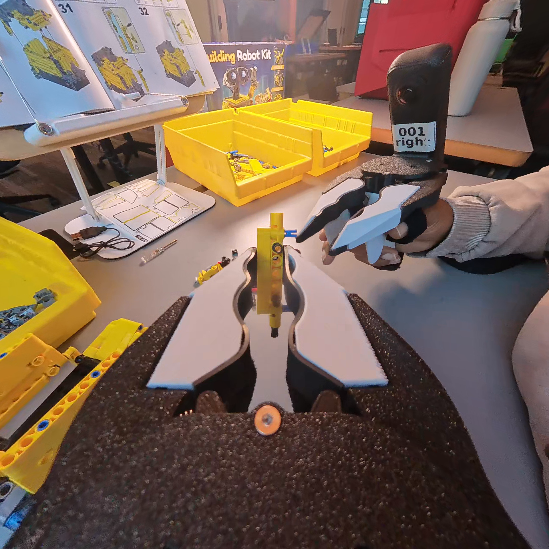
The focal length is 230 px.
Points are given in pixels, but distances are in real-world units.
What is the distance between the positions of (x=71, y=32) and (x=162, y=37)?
4.61 inches

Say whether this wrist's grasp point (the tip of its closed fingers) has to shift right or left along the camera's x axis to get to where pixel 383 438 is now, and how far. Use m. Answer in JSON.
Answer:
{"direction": "right", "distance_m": 0.023}

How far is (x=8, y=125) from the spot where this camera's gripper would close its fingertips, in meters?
0.304

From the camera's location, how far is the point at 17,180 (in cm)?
210.8

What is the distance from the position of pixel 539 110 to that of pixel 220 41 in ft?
4.030

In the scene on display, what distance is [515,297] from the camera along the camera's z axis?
296 mm

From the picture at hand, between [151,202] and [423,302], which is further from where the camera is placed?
[151,202]

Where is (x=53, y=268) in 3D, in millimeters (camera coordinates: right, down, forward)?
(-231, -6, 241)

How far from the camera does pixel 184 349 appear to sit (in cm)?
7.3

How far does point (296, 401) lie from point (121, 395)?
0.591 ft

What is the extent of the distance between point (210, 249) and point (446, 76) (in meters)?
0.319

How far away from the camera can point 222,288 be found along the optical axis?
10.0cm

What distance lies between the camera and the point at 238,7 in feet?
1.750

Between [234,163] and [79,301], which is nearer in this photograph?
[79,301]

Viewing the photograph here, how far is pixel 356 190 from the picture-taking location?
0.706 ft

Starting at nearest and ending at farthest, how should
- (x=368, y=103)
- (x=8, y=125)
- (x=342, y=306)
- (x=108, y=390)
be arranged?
(x=108, y=390) → (x=342, y=306) → (x=8, y=125) → (x=368, y=103)

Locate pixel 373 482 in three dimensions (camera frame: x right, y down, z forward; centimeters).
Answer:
(1.9, 3.9, 4.3)

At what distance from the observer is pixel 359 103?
2.837 ft

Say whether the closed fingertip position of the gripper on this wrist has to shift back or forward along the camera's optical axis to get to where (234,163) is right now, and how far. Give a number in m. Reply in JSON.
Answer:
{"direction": "forward", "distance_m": 0.426}

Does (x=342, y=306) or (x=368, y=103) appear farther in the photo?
(x=368, y=103)

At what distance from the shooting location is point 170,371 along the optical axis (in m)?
0.066

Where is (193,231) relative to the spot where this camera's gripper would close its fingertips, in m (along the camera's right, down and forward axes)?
(-0.139, -0.060, 0.244)

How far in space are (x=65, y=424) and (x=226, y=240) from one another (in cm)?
28.7

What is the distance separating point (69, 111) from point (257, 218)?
271 mm

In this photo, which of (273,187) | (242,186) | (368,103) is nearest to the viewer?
(242,186)

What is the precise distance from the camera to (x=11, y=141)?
0.234m

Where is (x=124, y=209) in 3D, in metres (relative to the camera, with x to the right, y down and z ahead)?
(-0.264, -0.114, 0.405)
